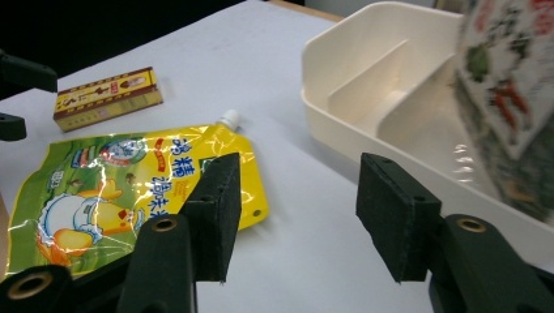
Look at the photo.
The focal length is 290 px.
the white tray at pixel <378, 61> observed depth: 26 centimetres.
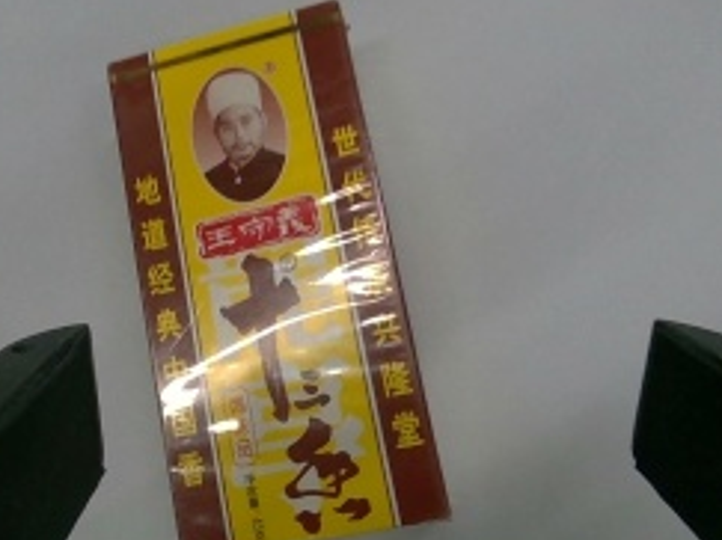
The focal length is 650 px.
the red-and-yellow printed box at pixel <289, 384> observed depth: 14 centimetres.
